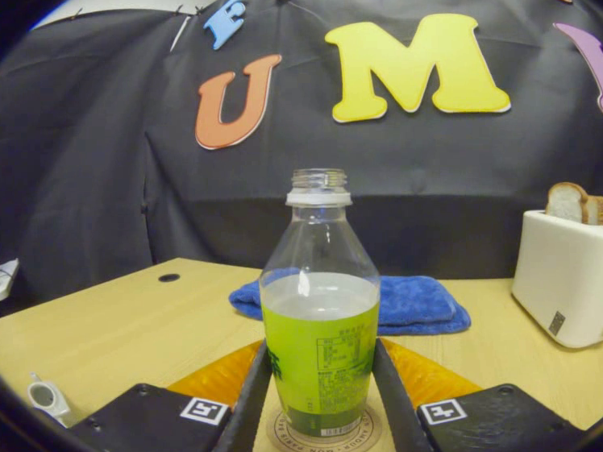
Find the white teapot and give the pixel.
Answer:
[46,396]

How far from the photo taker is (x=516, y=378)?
0.501 feet

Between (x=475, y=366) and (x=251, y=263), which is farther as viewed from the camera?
(x=251, y=263)

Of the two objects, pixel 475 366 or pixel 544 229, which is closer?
pixel 475 366

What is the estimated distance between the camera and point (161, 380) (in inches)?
8.37

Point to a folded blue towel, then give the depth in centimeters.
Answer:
(409, 304), 33.3 centimeters

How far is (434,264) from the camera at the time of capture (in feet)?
1.464

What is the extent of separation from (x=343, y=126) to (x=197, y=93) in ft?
1.940

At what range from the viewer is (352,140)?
472 mm

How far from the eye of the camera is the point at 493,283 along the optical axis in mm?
396

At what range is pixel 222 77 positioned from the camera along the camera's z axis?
2.182 feet

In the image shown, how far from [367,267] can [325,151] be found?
439mm

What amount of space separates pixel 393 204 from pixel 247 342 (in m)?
0.356

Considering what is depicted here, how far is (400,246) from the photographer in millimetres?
465

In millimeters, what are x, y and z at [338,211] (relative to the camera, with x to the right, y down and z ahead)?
(17, -7, 116)

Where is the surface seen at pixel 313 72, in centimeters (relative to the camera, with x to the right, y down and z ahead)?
(1.9, -40.5, 50.2)

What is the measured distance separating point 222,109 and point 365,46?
439 mm

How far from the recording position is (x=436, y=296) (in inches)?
13.27

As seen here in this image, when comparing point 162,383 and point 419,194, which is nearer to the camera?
point 162,383

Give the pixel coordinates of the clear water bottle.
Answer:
(320,288)

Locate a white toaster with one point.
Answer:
[578,279]
